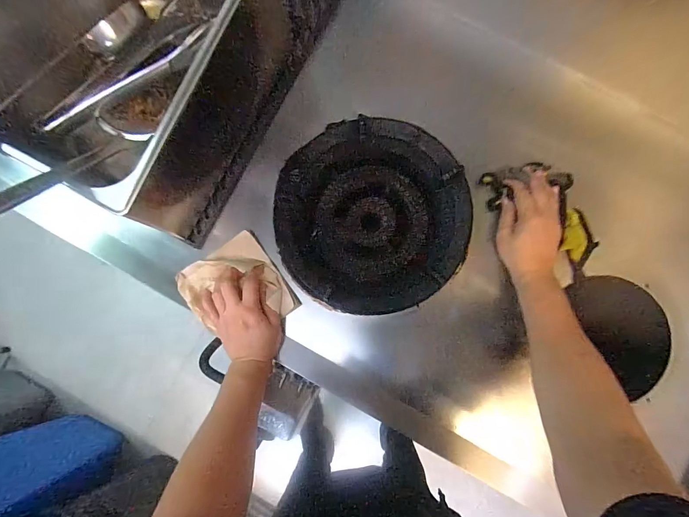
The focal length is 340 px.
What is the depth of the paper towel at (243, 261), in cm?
50.0
